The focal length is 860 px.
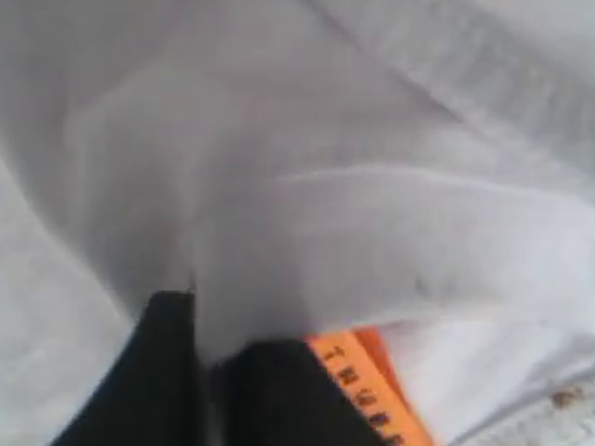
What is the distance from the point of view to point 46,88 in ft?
0.450

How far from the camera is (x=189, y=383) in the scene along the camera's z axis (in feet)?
0.334

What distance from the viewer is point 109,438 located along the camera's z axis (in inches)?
3.21

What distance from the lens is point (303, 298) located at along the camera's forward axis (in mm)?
120

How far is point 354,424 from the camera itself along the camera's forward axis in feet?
0.287

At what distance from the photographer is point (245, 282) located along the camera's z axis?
116 millimetres

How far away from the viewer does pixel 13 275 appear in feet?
0.520

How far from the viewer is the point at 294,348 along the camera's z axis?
101mm

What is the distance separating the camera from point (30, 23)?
135mm
